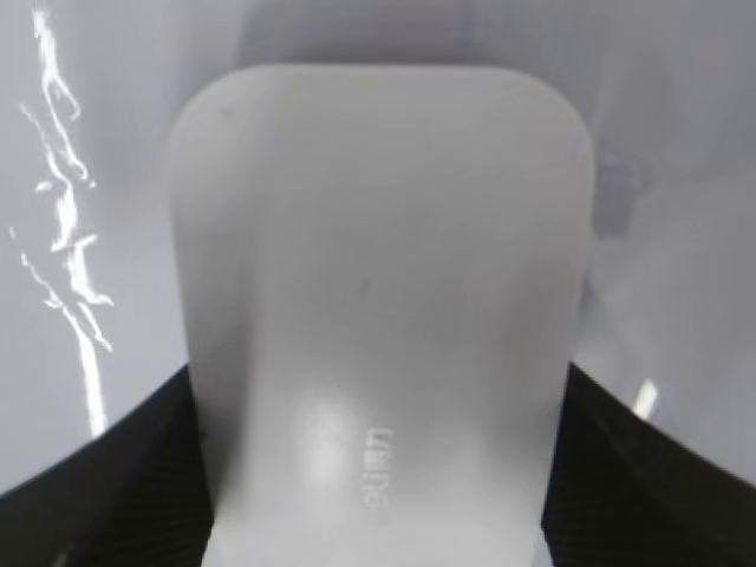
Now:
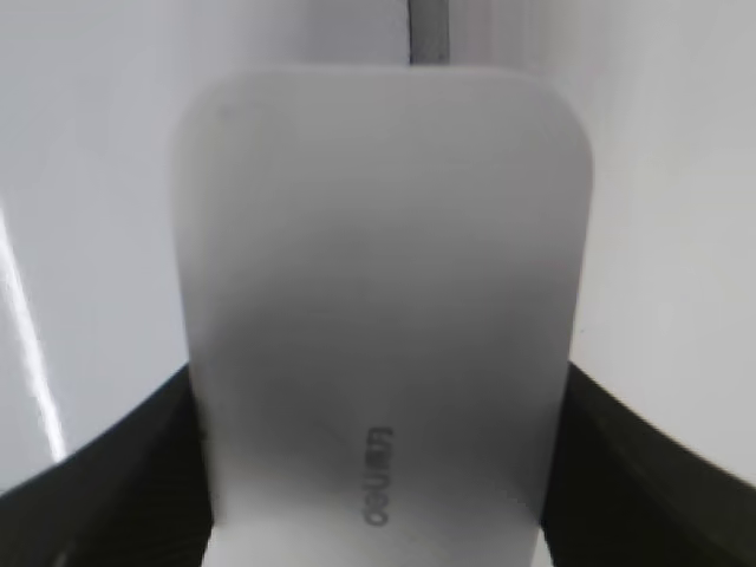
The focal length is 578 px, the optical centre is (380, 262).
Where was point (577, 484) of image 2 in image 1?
on the gripper
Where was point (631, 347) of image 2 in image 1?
out of view
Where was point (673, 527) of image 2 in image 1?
on the gripper
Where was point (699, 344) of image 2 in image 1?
out of view
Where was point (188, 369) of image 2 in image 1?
on the gripper
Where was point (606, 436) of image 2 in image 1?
on the gripper
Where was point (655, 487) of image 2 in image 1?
on the gripper
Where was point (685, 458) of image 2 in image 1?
on the gripper
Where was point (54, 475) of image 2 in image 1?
on the gripper
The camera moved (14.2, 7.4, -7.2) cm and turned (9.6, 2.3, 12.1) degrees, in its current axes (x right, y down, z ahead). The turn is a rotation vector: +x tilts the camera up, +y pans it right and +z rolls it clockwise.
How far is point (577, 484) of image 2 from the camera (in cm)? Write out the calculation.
In image 1: it moves with the camera, so can't triangulate
Depth ≈ 8.9 cm
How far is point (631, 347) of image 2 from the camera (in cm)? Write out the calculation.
In image 1: out of view, so can't triangulate
Depth ≈ 25.0 cm
